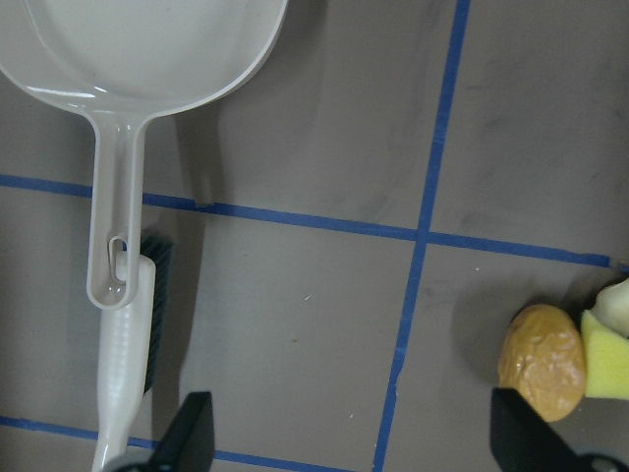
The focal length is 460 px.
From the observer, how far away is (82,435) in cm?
43.6

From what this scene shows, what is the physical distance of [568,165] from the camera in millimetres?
353

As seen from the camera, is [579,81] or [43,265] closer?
[579,81]

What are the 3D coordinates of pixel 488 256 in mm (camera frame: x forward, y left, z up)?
(373, -141, -15)

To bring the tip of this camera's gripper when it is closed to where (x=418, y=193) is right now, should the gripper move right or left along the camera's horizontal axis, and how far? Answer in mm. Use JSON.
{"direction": "right", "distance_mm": 69}

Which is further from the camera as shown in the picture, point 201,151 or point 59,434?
point 59,434

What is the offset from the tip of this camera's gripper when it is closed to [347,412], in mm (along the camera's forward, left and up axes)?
(253, -16, -101)

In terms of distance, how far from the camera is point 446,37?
338mm

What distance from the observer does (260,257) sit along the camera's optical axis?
385mm

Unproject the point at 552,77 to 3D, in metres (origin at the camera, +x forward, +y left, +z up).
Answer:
(0.339, -0.176, 0.119)

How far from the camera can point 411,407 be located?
1.340 ft

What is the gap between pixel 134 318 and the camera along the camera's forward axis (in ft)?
1.113

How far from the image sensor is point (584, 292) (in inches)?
14.82

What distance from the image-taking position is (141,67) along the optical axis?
1.147ft

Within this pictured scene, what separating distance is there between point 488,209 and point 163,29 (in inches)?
11.33

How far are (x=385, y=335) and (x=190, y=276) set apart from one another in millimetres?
176

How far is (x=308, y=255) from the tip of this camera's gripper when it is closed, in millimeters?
226

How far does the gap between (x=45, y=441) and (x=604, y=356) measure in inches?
19.64

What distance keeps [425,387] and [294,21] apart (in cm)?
32.2

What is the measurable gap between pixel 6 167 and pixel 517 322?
439 mm

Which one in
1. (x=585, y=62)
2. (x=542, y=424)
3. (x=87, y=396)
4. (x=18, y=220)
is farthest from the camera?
(x=87, y=396)

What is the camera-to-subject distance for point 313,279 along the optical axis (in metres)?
0.386

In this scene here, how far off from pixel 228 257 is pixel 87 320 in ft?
0.471

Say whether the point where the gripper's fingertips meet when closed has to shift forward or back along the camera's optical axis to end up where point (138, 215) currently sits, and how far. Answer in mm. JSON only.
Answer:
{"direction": "forward", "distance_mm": 145}

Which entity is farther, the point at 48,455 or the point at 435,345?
the point at 48,455

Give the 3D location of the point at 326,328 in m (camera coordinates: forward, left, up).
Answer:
(0.396, -0.009, -0.079)

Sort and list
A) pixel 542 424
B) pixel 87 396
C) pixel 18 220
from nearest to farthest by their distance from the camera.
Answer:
pixel 542 424 < pixel 18 220 < pixel 87 396
